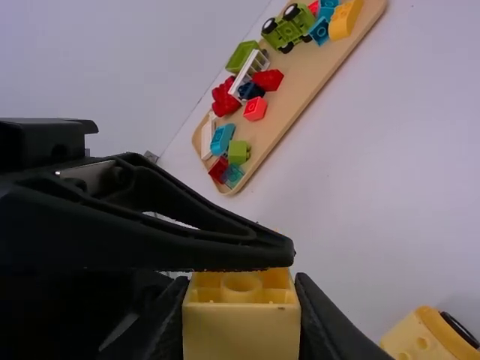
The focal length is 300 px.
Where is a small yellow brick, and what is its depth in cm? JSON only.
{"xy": [240, 330], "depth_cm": 7.6}
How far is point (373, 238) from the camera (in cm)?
28.0
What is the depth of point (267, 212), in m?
0.401
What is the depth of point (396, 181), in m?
0.286
